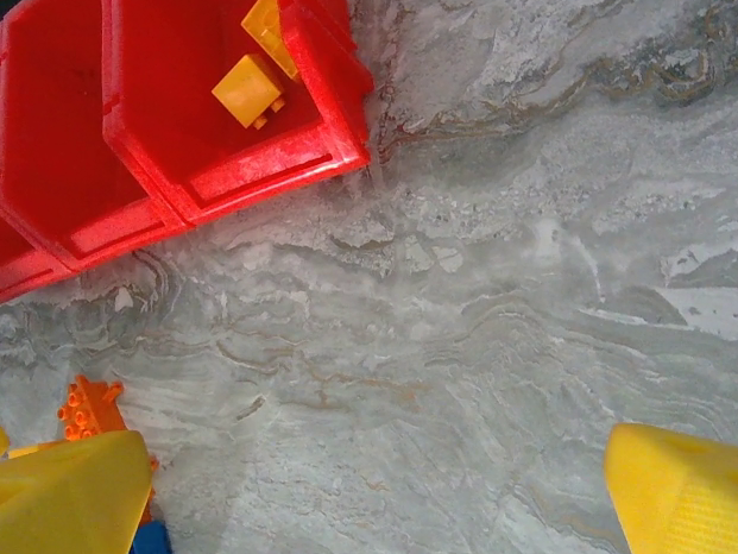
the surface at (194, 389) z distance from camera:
30.2 centimeters
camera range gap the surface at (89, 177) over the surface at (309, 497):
9.2 centimeters
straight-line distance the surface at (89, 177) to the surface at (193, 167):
12.9 centimeters
